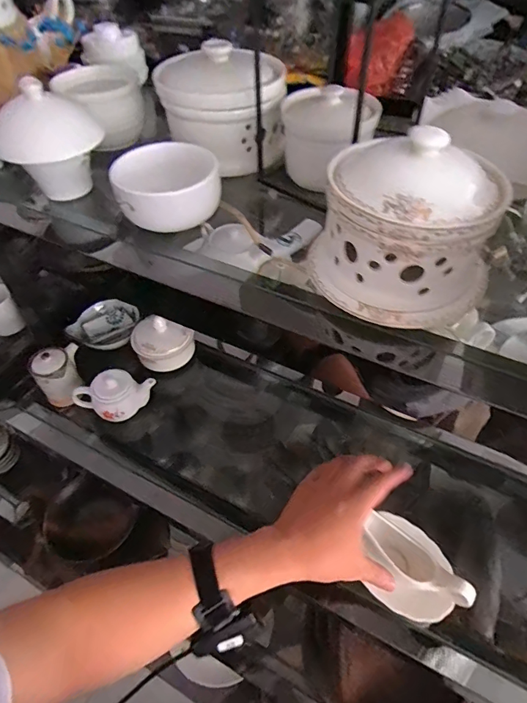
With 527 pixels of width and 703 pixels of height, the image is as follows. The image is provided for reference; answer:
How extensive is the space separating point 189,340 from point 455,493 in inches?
25.17

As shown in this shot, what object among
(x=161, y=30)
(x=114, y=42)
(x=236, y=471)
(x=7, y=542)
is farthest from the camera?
(x=7, y=542)

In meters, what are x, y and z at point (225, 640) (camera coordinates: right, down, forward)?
(-0.037, 0.287, 0.424)

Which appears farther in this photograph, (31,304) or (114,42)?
(31,304)

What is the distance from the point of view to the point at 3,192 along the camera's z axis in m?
0.55

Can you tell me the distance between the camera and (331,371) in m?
0.55

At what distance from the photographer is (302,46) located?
55.93 inches

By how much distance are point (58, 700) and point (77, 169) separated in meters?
0.47

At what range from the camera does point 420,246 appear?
0.27 meters

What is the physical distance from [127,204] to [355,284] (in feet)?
0.72

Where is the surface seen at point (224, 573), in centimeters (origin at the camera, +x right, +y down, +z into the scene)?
(-3.7, 21.0, 40.3)

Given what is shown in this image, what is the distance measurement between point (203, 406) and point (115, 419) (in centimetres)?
34.1

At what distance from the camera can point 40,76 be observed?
54.5 centimetres

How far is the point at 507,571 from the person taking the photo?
2.996 ft

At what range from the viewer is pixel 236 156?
47.4cm

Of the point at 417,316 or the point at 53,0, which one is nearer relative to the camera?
the point at 417,316

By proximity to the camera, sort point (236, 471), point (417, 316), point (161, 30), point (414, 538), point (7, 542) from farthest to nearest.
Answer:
point (7, 542), point (161, 30), point (236, 471), point (414, 538), point (417, 316)

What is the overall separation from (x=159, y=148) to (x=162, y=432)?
2.422 ft

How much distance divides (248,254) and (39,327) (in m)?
0.45

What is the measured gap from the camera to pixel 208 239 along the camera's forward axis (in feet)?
2.68

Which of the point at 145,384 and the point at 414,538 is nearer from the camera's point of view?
the point at 414,538

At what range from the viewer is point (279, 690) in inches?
43.61

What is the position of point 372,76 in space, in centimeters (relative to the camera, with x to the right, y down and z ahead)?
(32.5, -82.6, 128.0)
